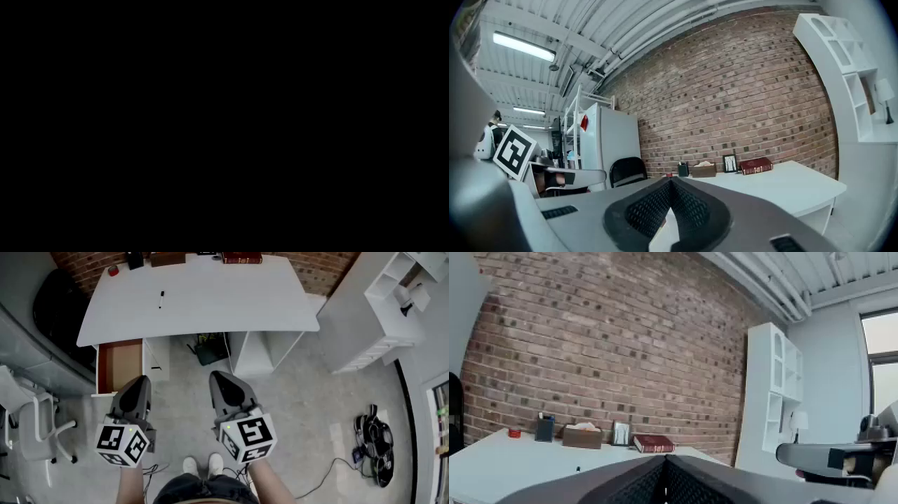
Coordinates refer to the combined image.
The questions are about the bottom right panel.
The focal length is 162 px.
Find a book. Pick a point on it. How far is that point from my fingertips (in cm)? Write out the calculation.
Where the fingertips would meet: pixel (678, 448), depth ≈ 11.0 cm
Book: pixel (653, 443), depth ≈ 93.0 cm
Forward = object depth - fingertip depth = 93.0 - 11.0 = 82.0 cm
Right of the fingertips ≈ -9.1 cm
Down from the fingertips ≈ 36.4 cm
Straight-line distance = sqrt(forward^2 + right^2 + down^2) = sqrt(82.0^2 + (-9.1)^2 + 36.4^2) = 90.2 cm
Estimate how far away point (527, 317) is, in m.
0.76
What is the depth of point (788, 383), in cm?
158.0
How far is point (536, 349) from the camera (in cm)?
77.9
